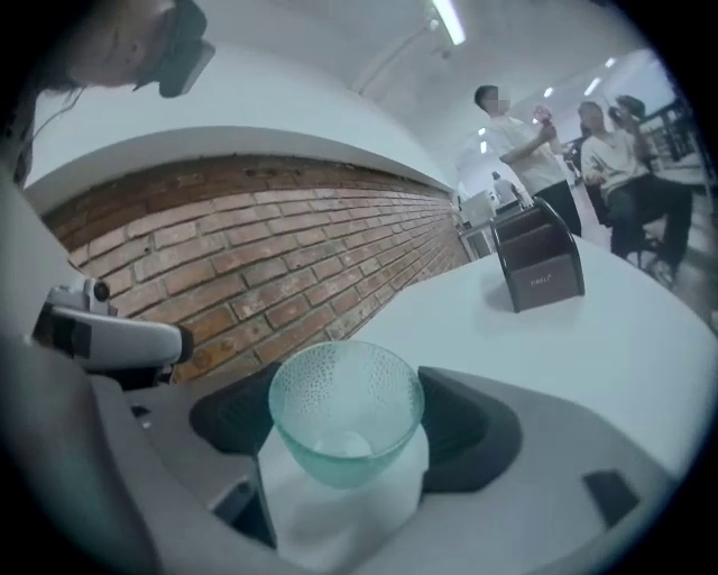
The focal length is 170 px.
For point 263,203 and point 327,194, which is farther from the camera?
point 327,194

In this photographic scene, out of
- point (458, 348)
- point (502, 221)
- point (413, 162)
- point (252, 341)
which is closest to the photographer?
point (458, 348)

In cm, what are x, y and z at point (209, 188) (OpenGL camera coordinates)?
(-40.3, 28.1, -34.8)

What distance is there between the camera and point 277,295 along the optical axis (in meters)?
0.402

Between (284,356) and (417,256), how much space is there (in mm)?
830

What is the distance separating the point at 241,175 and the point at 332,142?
379 mm

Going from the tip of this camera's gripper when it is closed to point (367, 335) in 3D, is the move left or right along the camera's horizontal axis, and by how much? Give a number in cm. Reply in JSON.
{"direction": "right", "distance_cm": 4.5}

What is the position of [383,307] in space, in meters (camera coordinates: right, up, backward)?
(0.111, -0.071, -0.613)

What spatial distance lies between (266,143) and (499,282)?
75.2cm

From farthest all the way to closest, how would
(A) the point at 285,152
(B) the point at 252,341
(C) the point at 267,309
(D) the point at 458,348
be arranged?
(A) the point at 285,152
(C) the point at 267,309
(B) the point at 252,341
(D) the point at 458,348

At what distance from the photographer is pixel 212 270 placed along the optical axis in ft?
1.055

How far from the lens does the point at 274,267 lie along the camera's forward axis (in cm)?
41.7

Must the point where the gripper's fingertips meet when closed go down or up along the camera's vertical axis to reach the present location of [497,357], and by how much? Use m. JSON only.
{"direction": "down", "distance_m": 0.022}

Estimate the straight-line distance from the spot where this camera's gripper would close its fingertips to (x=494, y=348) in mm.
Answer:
179

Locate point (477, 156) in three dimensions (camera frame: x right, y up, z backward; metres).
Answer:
(2.665, 2.810, -2.590)

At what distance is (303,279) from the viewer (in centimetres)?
45.9

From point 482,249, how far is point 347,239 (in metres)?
2.853

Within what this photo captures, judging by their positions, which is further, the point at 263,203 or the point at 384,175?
the point at 384,175

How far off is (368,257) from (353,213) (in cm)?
20.6

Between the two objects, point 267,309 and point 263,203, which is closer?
point 267,309

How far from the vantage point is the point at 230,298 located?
33.2 cm

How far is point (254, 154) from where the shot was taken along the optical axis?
17.40 inches

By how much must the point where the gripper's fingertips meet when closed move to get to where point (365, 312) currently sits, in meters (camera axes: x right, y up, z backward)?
(0.048, -0.030, -0.449)

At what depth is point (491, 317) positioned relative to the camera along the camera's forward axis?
0.677 ft

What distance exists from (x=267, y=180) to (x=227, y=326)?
470 millimetres

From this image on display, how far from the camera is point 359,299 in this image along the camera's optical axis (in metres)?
0.559

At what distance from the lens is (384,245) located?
0.740 m
